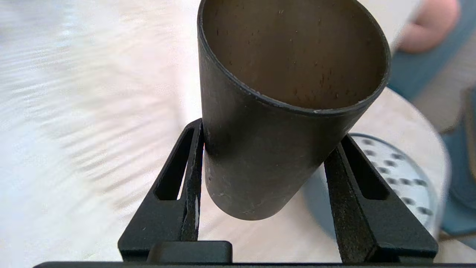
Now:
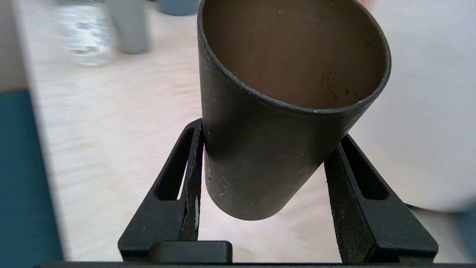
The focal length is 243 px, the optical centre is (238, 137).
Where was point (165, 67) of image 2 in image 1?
[9, 67]
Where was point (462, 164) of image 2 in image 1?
hidden
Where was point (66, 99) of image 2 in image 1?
out of view
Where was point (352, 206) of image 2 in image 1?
on the gripper
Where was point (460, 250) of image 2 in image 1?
[306, 212]
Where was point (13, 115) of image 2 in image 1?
out of view
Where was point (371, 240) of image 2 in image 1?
on the gripper
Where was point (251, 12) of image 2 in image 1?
moved
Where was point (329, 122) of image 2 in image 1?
on the gripper
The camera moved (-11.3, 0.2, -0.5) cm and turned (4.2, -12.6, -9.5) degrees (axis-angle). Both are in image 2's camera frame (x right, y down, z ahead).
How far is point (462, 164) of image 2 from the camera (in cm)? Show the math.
In image 1: hidden, so can't triangulate
Depth ≈ 22.6 cm
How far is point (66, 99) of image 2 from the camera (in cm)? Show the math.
In image 1: out of view, so can't triangulate
Depth ≈ 38.3 cm
